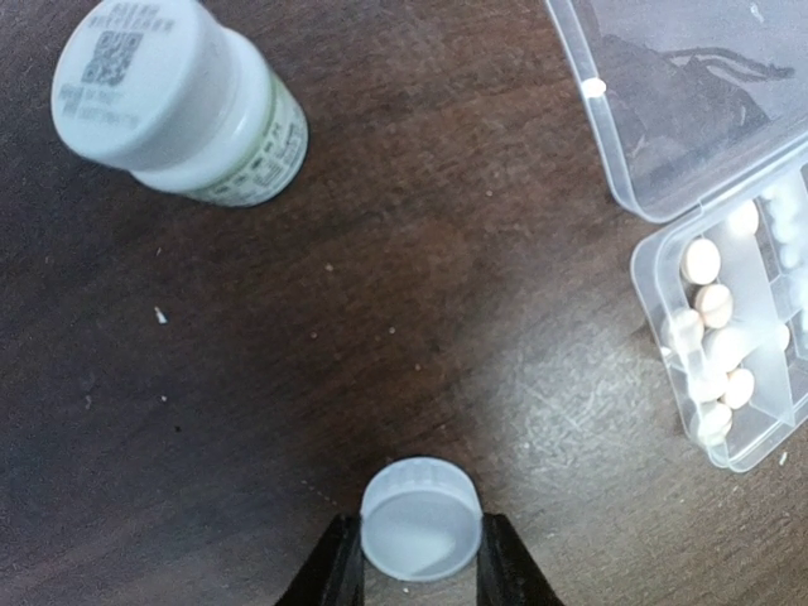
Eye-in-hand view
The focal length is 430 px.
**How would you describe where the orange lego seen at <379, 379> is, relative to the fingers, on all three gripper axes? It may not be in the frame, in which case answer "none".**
none

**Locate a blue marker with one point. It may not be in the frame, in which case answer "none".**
none

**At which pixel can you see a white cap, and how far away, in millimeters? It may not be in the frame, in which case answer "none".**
<419, 518>, 86 mm

